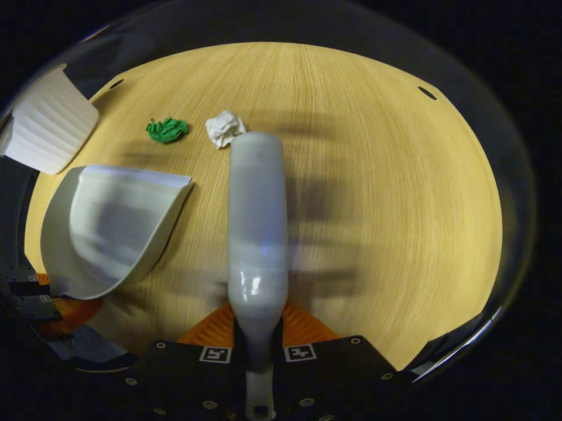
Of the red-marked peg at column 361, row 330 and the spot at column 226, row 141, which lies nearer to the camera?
I can't see the red-marked peg here.
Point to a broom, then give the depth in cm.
column 256, row 222, 10 centimeters
